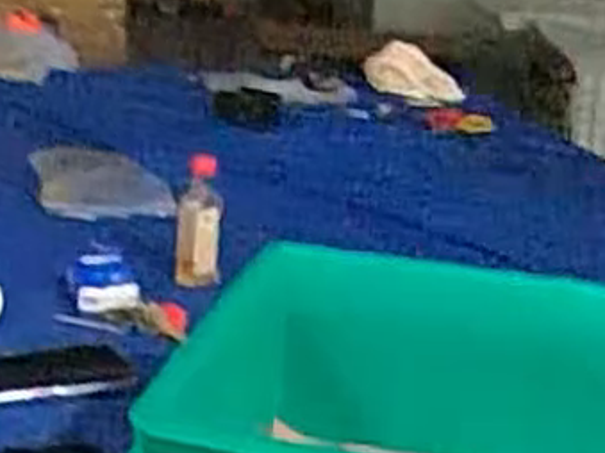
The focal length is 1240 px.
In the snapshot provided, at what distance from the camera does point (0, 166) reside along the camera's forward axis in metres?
1.472

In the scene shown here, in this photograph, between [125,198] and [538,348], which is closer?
[538,348]

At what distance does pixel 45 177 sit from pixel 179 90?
1.598 ft

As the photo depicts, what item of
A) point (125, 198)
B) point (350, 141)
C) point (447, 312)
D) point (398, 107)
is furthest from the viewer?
point (398, 107)

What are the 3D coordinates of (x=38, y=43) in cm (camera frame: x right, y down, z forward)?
(-42.1, -29.1, 195.3)

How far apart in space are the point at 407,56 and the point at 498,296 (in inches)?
49.28

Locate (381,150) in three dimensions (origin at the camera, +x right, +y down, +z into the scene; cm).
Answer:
(10.9, -10.6, 173.3)

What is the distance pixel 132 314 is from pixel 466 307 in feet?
1.151

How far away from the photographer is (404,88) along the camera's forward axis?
203.5cm

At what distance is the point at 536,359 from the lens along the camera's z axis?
801mm

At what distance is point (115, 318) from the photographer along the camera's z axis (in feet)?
3.424

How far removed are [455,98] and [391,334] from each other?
4.160ft

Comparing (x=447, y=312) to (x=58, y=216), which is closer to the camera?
(x=447, y=312)

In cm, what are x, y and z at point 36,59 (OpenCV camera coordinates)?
(-41.2, -25.8, 190.0)

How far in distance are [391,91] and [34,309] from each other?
1105 mm

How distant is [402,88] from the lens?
203.8 centimetres

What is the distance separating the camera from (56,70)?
1.839 metres

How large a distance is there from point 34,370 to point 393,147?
0.913 meters

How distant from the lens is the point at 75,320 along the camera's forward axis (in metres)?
1.040

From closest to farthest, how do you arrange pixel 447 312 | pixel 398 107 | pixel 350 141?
pixel 447 312
pixel 350 141
pixel 398 107

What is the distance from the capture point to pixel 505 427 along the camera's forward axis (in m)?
0.805

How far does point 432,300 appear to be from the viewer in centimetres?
79.1
